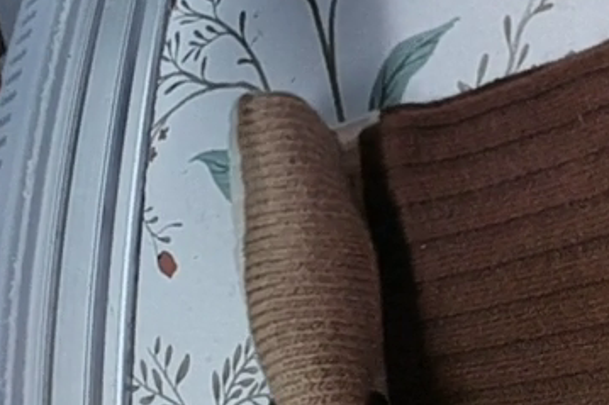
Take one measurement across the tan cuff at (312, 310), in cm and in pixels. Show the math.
Real size: about 2.2 cm
Opposite edges: (247, 317), (381, 303)
Apparent size = sqrt((381 - 247)^2 + (317 - 303)^2) = 135 px
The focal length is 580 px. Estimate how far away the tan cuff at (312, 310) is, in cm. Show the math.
Depth = focal length * real size / apparent size = 580 * 2.2 / 135 = 9.5 cm
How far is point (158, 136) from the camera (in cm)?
16.3
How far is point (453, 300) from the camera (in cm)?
9.0
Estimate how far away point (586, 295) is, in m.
0.08
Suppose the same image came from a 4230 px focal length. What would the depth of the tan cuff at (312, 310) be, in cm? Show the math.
Depth = focal length * real size / apparent size = 4230 * 2.2 / 135 = 68.9 cm
